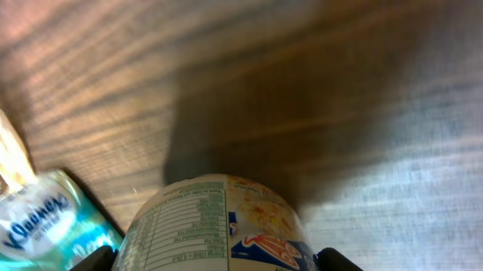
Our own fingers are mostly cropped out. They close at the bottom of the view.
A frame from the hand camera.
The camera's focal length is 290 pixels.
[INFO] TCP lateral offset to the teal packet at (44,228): left by 81 mm
